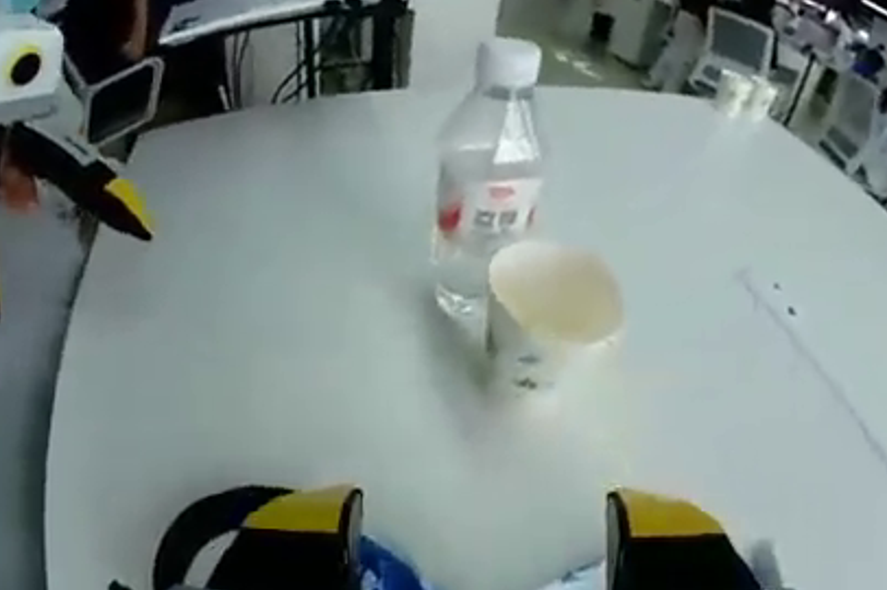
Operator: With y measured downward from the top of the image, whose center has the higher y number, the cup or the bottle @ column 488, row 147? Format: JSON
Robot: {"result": "the cup"}
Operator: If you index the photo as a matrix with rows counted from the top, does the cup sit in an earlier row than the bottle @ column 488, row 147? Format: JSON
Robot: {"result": "no"}
